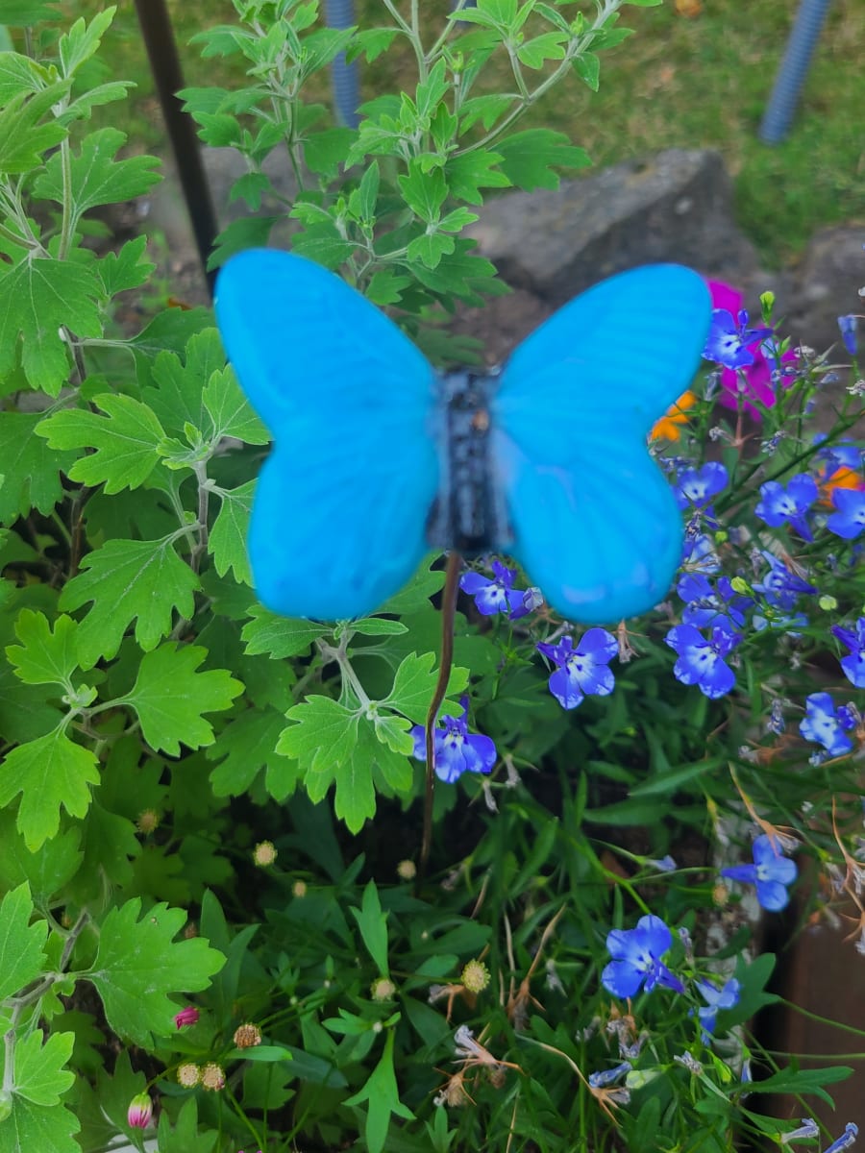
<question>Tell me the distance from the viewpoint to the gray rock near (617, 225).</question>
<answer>58.9 cm.</answer>
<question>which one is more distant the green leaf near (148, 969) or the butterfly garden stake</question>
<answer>The green leaf.</answer>
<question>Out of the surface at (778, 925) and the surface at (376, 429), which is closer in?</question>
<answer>The surface at (376, 429).</answer>
